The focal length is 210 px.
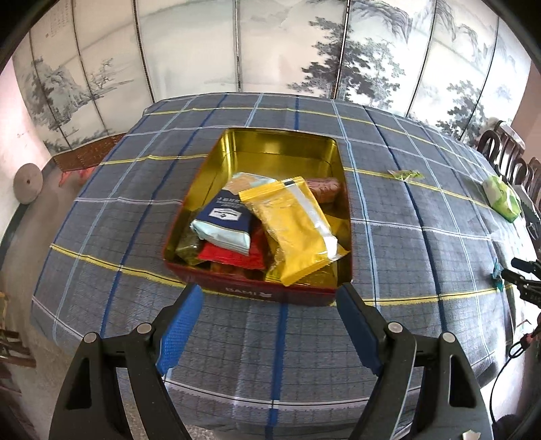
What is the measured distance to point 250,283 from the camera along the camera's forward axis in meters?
0.168

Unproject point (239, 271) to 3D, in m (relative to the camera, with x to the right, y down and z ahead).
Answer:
(-0.027, 0.038, 0.185)

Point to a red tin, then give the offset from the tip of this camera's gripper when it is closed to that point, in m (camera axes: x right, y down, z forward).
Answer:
(256,290), offset (-0.011, 0.019, 0.050)

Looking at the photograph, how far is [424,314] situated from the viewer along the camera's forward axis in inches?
7.25

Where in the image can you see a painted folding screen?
(270,44)

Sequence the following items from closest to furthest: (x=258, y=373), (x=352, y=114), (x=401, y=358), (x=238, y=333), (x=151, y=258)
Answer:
1. (x=401, y=358)
2. (x=258, y=373)
3. (x=238, y=333)
4. (x=151, y=258)
5. (x=352, y=114)

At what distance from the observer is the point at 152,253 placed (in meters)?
0.227

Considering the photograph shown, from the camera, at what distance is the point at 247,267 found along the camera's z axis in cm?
18.0

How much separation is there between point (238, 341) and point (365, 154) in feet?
1.227

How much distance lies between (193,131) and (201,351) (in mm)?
405

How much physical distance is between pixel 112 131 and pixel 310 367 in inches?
64.45

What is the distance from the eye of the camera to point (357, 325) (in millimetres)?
78

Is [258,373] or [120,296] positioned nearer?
[258,373]

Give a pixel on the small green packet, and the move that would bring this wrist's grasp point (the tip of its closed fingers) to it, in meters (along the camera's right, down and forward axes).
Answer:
[405, 175], offset (0.247, -0.134, 0.179)

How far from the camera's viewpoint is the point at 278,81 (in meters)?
0.848

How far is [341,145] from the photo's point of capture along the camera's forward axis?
0.364m

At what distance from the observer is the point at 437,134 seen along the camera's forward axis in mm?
482

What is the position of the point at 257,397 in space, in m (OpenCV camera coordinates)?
(-0.011, 0.150, 0.142)

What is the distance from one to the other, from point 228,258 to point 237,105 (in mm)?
445

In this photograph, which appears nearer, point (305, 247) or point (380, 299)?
point (305, 247)
